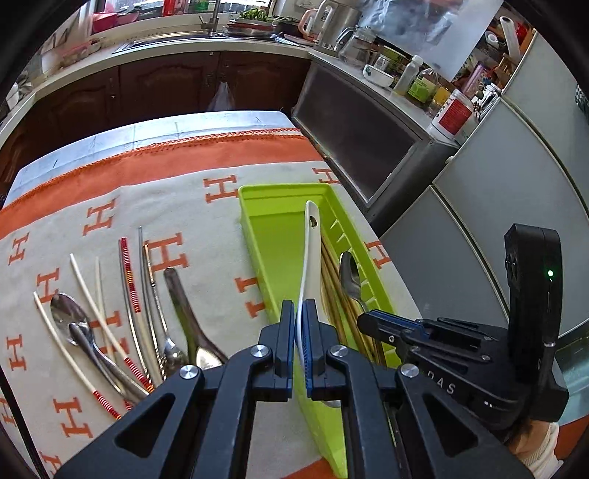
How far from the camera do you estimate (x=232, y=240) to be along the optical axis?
0.249 meters

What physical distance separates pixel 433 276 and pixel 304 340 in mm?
619

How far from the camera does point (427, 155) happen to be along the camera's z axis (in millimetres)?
489

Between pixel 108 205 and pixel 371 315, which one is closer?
pixel 371 315

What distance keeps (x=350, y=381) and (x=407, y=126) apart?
64.4 centimetres

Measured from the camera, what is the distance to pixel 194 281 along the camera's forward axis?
0.212 metres

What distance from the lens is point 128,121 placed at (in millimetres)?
562

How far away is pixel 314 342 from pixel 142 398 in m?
0.176

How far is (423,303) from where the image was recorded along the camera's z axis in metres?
0.608

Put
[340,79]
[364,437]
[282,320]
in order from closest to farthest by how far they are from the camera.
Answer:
[364,437] → [282,320] → [340,79]

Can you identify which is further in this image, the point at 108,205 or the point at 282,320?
the point at 108,205

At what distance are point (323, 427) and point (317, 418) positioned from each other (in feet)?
0.050

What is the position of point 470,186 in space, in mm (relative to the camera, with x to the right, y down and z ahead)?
(432, -154, 411)

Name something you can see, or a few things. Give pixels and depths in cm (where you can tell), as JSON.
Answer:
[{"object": "white ceramic spoon", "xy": [308, 254]}, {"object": "fork", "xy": [173, 350], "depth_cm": 16.8}, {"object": "grey cabinet", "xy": [361, 140], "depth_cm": 65.0}, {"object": "green tray", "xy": [272, 236], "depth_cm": 26.5}]

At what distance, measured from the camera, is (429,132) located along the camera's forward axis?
453 millimetres

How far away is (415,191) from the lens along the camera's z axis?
604mm

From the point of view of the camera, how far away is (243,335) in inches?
7.88

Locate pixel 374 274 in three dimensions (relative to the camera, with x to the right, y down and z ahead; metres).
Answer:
(0.084, 0.025, 0.224)
